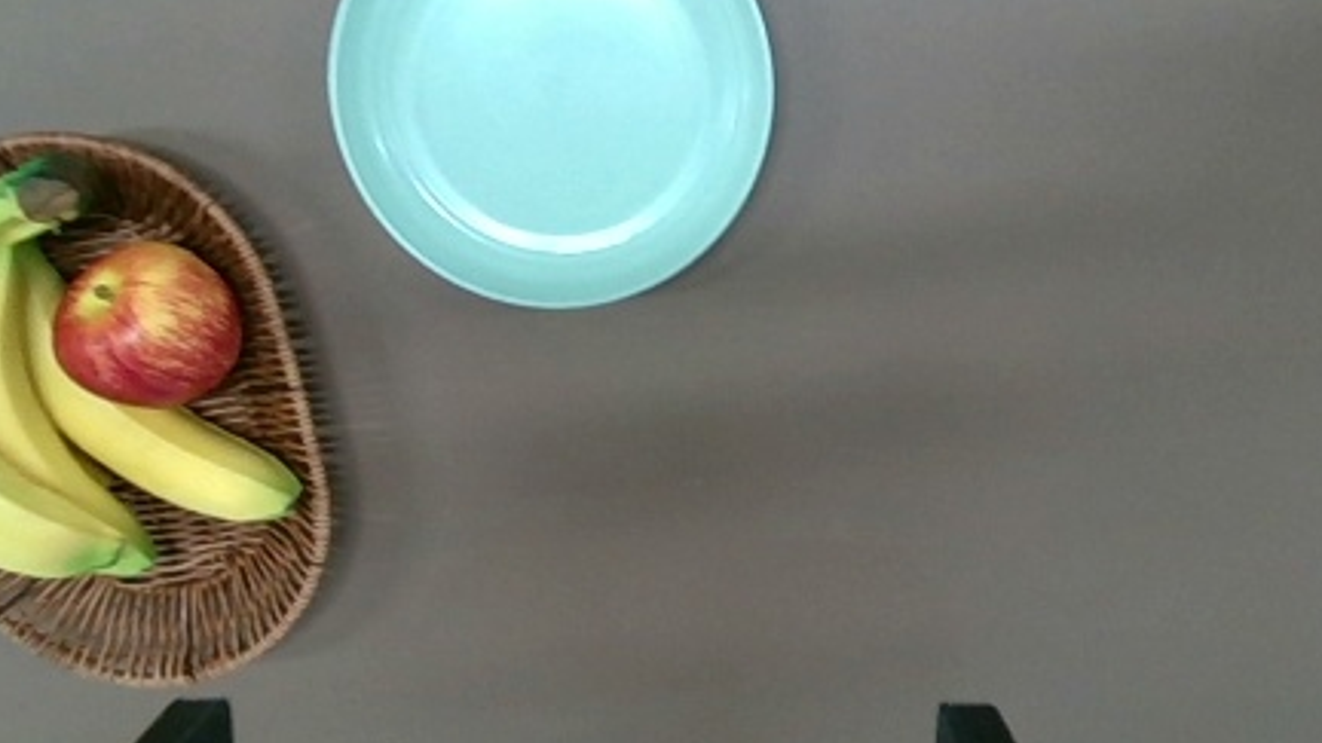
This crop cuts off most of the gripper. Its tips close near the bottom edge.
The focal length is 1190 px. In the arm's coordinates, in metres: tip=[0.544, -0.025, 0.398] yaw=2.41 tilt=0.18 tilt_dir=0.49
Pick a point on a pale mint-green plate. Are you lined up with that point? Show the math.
Pale mint-green plate: at (552, 87)
Where the gripper would land: (694, 198)
Offset right in the picture ≈ -0.065 m
Offset up in the picture ≈ 0.050 m
Picture right, in the arm's axes = (cos(yaw), sin(yaw)) = (cos(2.41), sin(2.41)) = (-0.744, 0.668)
Picture up, in the arm's axes = (-sin(yaw), cos(yaw)) = (-0.668, -0.744)
Move = offset right × picture right + offset up × picture up = -0.065 × (-0.744, 0.668) + 0.050 × (-0.668, -0.744) = (0.015, -0.081) m
New position = tip + move = (0.544, -0.025) + (0.015, -0.081) = (0.559, -0.106) m
Length of the move = √(0.015² + (-0.081)²) = 0.082 m
Lined up (within 0.02 m)? 0.082 ≥ 0.02, so no
